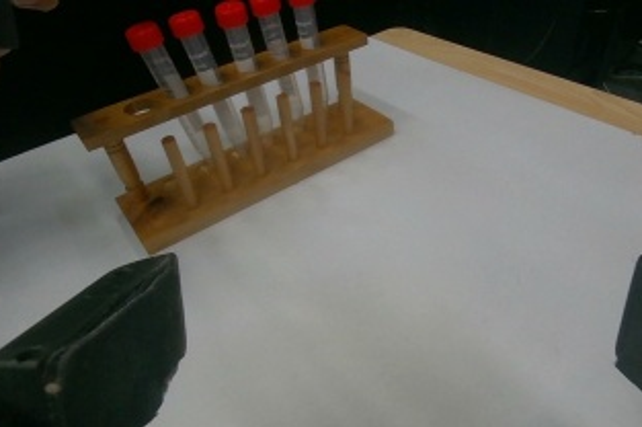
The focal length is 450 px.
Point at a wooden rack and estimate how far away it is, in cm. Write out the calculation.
Position in the image: (212, 187)
Edge pixels: (123, 182), (349, 70)
Span in the image = sqrt((349 - 123)^2 + (182 - 70)^2) = 252 px
Real span: about 20.7 cm
Distance = focal length * real span / span in the image = 450 * 20.7 / 252 = 37.0 cm
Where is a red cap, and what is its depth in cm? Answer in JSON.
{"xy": [144, 35], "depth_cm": 28.3}
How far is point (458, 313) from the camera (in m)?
0.275
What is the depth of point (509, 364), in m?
0.248
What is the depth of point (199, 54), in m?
0.314
